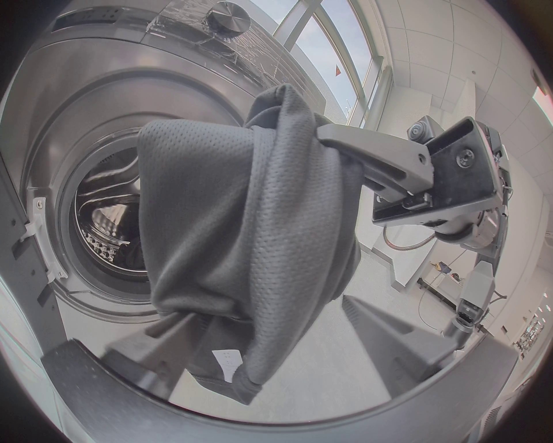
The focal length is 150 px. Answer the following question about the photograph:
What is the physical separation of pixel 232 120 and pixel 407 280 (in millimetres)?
2093

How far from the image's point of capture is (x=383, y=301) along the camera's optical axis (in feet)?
3.607

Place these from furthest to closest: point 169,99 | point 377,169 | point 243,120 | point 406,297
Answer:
1. point 406,297
2. point 243,120
3. point 169,99
4. point 377,169

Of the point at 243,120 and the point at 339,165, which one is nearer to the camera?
the point at 339,165

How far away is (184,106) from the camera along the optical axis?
141 millimetres

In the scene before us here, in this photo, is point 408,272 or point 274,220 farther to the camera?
point 408,272

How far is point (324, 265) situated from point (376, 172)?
62mm

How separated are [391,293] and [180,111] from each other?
2.013m

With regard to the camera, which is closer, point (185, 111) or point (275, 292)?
point (275, 292)

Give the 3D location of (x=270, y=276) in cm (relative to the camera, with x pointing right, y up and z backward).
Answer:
(-0.2, -1.8, -4.7)

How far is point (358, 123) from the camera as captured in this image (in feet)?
5.601

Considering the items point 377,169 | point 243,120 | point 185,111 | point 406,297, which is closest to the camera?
point 377,169

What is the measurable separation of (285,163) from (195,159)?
0.103 feet

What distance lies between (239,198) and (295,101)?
51 millimetres

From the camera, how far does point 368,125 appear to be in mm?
1739

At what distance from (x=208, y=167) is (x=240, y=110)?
203 mm

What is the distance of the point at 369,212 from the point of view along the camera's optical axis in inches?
80.26

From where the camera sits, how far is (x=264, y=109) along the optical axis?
0.066m

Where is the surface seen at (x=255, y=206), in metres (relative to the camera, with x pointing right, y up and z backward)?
(-0.007, 0.005, -0.051)

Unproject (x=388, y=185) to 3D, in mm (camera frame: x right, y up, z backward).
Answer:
(67, 21, -76)

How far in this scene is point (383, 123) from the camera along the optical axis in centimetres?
173.2

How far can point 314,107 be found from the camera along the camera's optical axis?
0.277m

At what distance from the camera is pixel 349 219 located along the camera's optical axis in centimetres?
6.6
